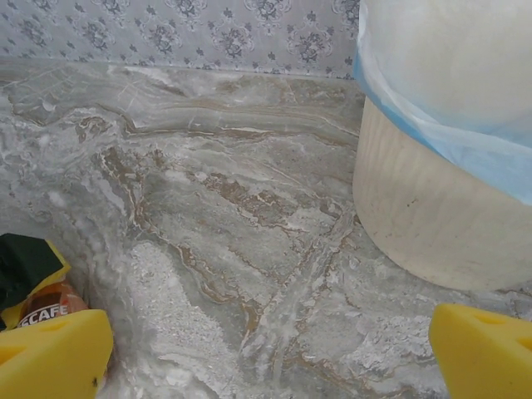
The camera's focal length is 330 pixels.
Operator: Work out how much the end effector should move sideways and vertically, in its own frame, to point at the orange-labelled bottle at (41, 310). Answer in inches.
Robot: You'd move 8.0 inches left and 5.5 inches down.
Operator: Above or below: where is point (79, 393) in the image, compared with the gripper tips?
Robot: Point (79, 393) appears below the gripper tips in the image.
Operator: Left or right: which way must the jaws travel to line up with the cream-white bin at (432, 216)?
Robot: Right, that's it.
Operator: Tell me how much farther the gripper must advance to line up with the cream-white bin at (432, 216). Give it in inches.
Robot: About 4.9 inches, forward only.
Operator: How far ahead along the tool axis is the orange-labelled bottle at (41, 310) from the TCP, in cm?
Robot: Approx. 15.0 centimeters.
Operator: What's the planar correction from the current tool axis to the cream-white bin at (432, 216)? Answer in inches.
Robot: Shift 4.4 inches right and 1.2 inches down.
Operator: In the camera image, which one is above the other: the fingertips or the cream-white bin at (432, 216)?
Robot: In the camera image, the cream-white bin at (432, 216) is above the fingertips.
